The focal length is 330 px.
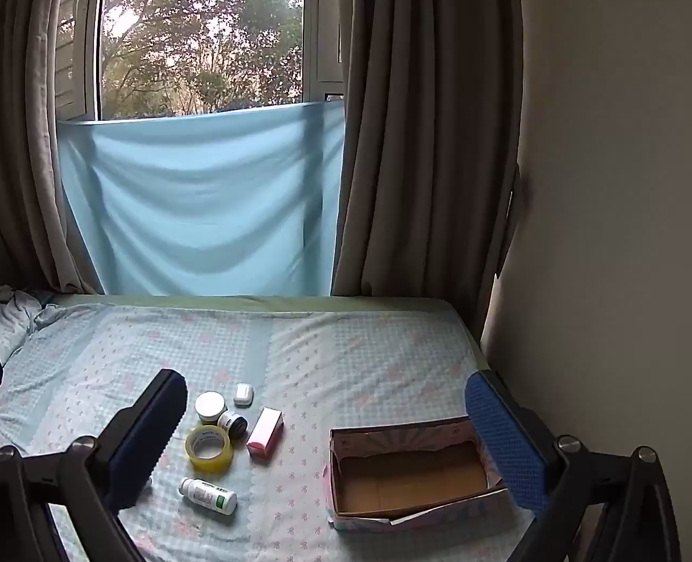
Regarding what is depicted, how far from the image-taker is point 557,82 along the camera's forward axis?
0.631 meters

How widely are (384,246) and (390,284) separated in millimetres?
159

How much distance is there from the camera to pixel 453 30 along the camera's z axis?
72.7cm

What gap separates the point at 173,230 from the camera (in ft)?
3.852

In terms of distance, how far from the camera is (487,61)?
0.762 meters

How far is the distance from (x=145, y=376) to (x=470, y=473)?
82.0 centimetres

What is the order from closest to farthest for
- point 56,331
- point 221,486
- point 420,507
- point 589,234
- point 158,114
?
point 420,507
point 221,486
point 589,234
point 56,331
point 158,114

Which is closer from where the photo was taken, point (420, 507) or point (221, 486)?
point (420, 507)

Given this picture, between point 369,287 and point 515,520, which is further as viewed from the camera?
point 369,287

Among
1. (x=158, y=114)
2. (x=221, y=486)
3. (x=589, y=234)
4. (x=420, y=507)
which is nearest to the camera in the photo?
(x=420, y=507)

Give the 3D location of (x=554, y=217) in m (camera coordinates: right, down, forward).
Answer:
(0.571, -0.171, 0.754)

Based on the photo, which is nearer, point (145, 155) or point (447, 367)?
point (447, 367)

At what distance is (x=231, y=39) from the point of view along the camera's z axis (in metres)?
0.890

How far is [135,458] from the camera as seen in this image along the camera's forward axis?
0.068m

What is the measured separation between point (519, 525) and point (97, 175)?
1.718 m

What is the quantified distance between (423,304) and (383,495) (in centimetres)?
68.2

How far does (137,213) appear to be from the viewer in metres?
1.121

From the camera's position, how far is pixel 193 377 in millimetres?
758

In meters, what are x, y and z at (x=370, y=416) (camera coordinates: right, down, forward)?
(0.057, 0.304, 0.698)

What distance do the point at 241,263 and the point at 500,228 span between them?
96.4 centimetres

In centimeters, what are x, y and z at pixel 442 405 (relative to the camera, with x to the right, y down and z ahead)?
(23.2, 29.4, 72.0)

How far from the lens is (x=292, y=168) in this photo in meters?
1.113

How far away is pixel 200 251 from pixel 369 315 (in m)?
0.726
